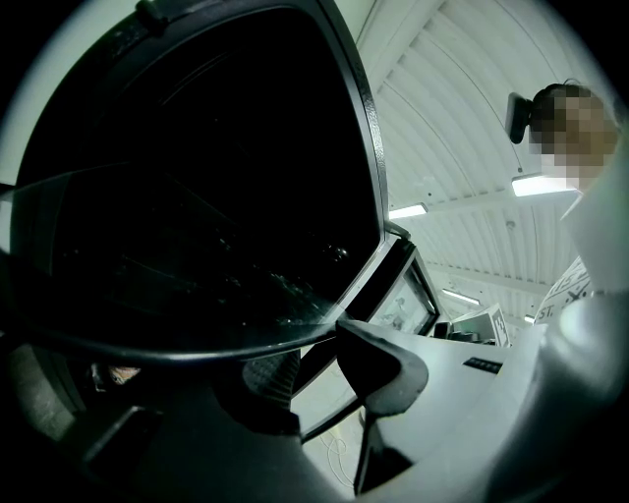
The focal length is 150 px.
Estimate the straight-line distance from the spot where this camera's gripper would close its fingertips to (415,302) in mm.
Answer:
358

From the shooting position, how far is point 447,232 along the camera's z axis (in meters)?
2.19

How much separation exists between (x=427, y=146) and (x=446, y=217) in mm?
1259

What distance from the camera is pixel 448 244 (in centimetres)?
239.1

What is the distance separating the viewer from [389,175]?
2.24m

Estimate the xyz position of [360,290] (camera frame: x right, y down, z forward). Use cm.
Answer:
(8.6, 7.4, 27.2)

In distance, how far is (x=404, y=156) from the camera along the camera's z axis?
68.02 inches

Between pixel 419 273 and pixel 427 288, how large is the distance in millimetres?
72

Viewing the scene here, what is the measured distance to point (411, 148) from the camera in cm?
154.3

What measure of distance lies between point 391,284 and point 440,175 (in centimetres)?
229.5

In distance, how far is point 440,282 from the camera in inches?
141.48

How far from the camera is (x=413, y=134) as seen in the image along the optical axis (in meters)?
1.34

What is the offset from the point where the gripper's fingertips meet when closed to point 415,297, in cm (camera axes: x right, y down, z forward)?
(25.3, 6.6, 22.7)

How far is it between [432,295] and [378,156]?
1.216 feet

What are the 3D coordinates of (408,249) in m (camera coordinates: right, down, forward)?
(0.169, -0.005, 0.245)

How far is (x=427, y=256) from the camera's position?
3.34 m

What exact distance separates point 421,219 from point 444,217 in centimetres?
51.3

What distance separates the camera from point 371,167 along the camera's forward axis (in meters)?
0.14

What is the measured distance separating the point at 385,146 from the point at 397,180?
631mm

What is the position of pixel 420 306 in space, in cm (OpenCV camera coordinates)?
(29.9, 15.6, 35.9)
